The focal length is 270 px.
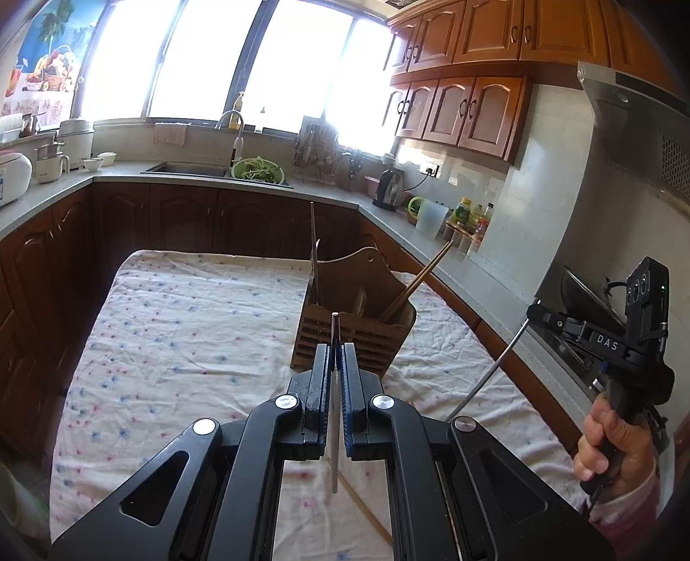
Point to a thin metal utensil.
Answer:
(334, 432)

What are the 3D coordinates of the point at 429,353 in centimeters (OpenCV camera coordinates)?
(19.4, 13.9, 49.1)

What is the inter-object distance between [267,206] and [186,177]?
430 mm

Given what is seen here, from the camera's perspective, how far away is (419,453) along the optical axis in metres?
0.053

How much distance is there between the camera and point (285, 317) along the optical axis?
1.554 feet

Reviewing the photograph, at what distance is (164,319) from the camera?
0.372 meters

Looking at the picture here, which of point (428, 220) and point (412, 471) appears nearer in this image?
point (412, 471)

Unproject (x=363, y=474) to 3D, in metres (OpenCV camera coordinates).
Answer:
(0.037, 0.223, 0.252)

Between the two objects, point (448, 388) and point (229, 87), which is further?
point (229, 87)

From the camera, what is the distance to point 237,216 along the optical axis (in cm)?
120.8

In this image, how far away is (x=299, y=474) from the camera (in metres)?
0.236

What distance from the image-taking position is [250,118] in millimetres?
1473

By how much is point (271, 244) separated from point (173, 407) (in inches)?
45.25

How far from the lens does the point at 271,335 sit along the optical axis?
1.391 ft

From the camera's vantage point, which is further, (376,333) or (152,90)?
(152,90)

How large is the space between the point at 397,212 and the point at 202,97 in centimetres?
156.9

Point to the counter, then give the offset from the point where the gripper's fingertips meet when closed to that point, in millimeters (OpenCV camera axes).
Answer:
(173, 328), offset (-250, 37, 232)

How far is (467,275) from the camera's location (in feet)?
2.738

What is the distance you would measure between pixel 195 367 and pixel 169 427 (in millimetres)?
101
